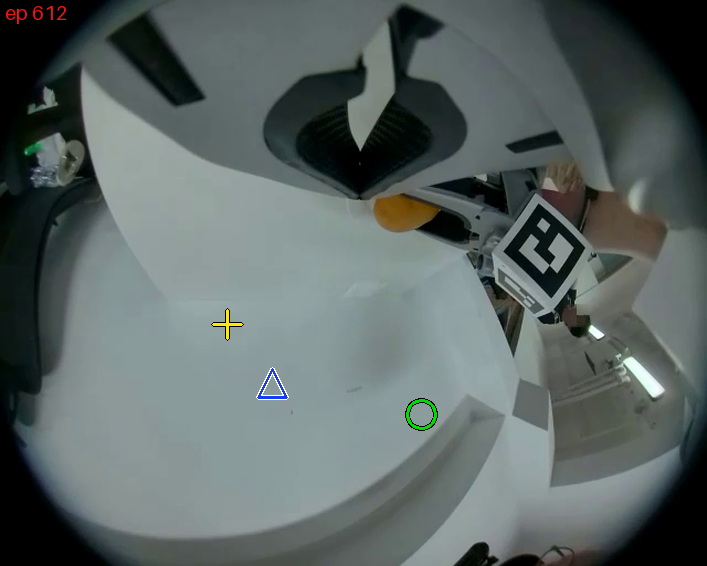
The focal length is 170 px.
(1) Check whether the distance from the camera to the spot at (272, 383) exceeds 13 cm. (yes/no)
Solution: yes
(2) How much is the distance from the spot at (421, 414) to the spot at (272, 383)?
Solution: 49.0 cm
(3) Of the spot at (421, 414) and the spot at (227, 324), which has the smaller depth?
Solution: the spot at (227, 324)
